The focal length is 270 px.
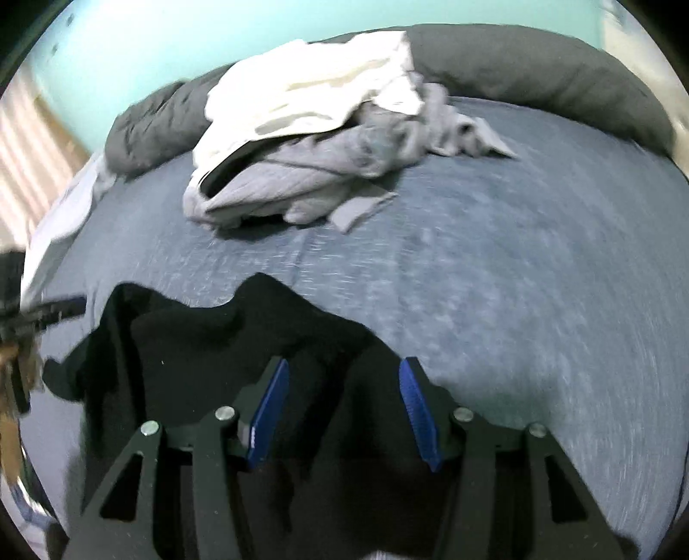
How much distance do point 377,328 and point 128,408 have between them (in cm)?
28.9

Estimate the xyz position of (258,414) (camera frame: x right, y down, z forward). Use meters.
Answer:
(-0.027, 0.038, 0.076)

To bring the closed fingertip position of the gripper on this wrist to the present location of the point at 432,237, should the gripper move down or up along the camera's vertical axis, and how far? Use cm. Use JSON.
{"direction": "up", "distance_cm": 9.6}

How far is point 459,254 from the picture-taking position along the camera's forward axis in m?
0.24

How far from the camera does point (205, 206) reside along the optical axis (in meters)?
0.26

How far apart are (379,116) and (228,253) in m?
0.27

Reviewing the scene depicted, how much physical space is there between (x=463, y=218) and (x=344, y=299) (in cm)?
15.7

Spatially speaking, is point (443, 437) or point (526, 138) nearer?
point (443, 437)

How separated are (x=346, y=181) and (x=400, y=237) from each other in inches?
3.61

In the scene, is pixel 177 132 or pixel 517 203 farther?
pixel 177 132

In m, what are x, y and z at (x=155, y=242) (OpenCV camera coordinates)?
(-0.334, -0.095, 0.378)

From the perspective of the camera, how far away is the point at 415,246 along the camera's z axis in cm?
25.6

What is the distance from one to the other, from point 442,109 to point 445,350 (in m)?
0.38

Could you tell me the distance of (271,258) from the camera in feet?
0.96

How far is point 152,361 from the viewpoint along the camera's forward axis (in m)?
0.24

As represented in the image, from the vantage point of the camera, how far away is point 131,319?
25.3 centimetres

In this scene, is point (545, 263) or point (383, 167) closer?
point (545, 263)

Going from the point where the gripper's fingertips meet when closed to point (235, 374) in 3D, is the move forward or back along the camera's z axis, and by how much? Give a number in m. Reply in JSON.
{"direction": "forward", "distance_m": 0.084}

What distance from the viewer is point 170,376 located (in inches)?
9.00

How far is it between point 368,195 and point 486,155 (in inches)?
7.77

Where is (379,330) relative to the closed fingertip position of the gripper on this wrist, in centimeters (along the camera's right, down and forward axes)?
(2.9, -0.7, 9.2)

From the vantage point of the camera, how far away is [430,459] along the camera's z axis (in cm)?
6.4

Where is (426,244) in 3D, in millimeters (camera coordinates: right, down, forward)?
(84, -51, 253)

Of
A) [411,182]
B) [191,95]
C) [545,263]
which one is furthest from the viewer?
[191,95]

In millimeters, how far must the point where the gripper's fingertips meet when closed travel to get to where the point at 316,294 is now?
134

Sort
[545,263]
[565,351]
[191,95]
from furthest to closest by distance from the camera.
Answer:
[191,95]
[545,263]
[565,351]

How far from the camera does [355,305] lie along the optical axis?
0.24 metres
